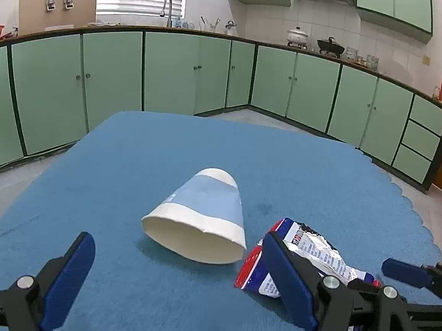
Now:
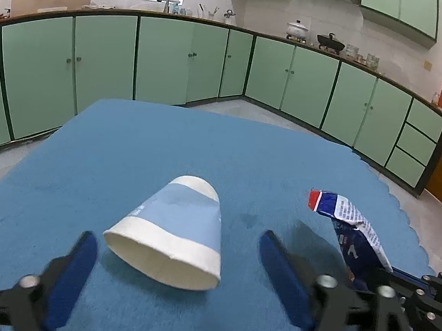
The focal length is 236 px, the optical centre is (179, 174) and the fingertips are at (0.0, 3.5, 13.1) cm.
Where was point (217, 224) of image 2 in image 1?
[239, 206]
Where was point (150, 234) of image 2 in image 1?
[185, 215]
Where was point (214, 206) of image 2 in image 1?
[235, 192]
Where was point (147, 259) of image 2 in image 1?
[183, 237]
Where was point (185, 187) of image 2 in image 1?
[209, 177]
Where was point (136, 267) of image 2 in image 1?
[171, 248]
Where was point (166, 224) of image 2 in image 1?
[197, 206]
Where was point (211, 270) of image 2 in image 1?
[238, 240]
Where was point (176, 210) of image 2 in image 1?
[204, 196]
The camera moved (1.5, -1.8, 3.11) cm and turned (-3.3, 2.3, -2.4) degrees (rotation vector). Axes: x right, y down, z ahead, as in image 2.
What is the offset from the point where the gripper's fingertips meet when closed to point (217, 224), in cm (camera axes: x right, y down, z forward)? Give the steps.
In image 1: (239, 206)
Lens distortion: small
With the camera's turn undone = (239, 206) rotated by (3.3, -2.3, 2.4) degrees = (228, 194)
Disparity in y = 194 − 224 = -30 px
Pixels from centre = 194 − 174 = 20 px
Depth = (focal length × move down − pixels from centre × move ahead) / disparity = (236 × (-1.8) − 20 × 3.11) / (-30) = (-424.8 − 62.2) / (-30) = -487 / (-30) = 16.2 cm
Right of the camera = (x − centre x) × depth / focal length = (217 − 179) × 16.2 / 236 = 2.6 cm
Down from the camera = (y − centre y) × depth / focal length = (224 − 174) × 16.2 / 236 = 3.4 cm
Offset = (right, down, depth) − fingertips = (2.6, 3.4, 16.2) − (0.0, 3.5, 13.1) = (2.6, -0.1, 3.1) cm
Between the fingers? no
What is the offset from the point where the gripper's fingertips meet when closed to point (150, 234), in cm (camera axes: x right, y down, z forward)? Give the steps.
In image 1: (185, 215)
Lens distortion: small
With the camera's turn undone = (185, 215) rotated by (3.3, -2.3, 2.4) degrees = (174, 201)
Disparity in y = 201 − 234 = -33 px
Pixels from centre = 201 − 174 = 27 px
Depth = (focal length × move down − pixels from centre × move ahead) / disparity = (236 × (-1.8) − 27 × 3.11) / (-33) = (-424.8 − 83.97) / (-33) = -508.77 / (-33) = 15.4 cm
Right of the camera = (x − centre x) × depth / focal length = (150 − 179) × 15.4 / 236 = -1.9 cm
Down from the camera = (y − centre y) × depth / focal length = (234 − 174) × 15.4 / 236 = 3.9 cm
Offset = (right, down, depth) − fingertips = (-1.9, 3.9, 15.4) − (0.0, 3.5, 13.1) = (-1.9, 0.4, 2.3) cm
Between the fingers? no
